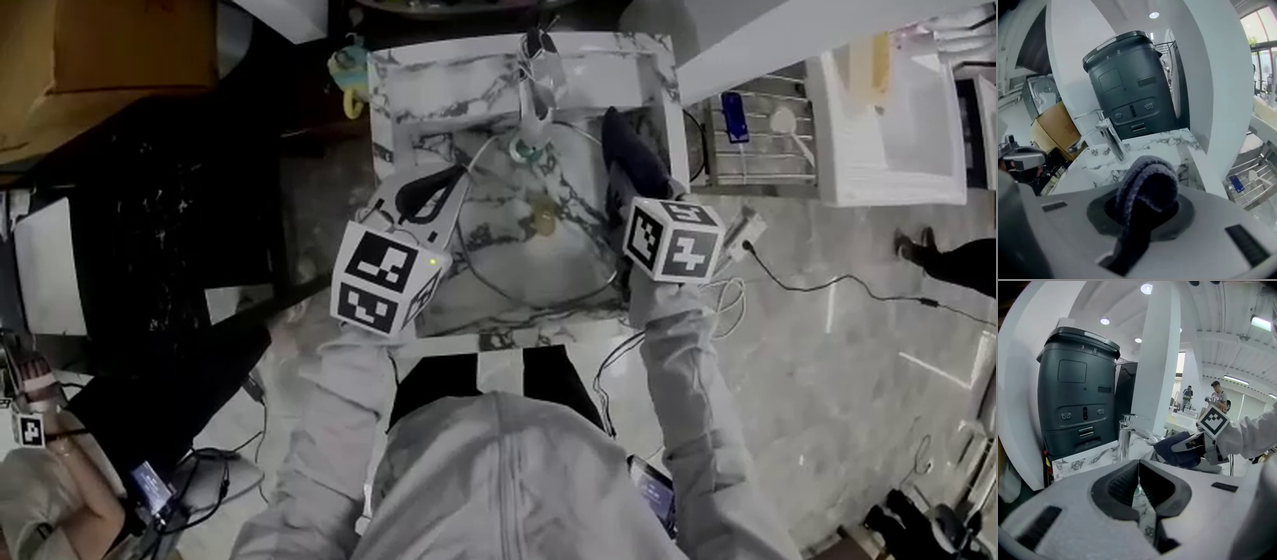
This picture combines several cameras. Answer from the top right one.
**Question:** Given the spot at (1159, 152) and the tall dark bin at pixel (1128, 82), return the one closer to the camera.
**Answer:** the spot at (1159, 152)

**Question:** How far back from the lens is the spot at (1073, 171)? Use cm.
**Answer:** approximately 26.7 cm

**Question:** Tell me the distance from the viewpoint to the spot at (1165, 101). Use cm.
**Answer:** approximately 50.0 cm

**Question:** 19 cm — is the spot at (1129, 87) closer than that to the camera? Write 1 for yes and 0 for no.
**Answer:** 0

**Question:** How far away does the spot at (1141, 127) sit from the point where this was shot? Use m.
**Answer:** approximately 0.606 m

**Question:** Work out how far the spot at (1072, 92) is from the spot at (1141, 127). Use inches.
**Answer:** approximately 25.0 in

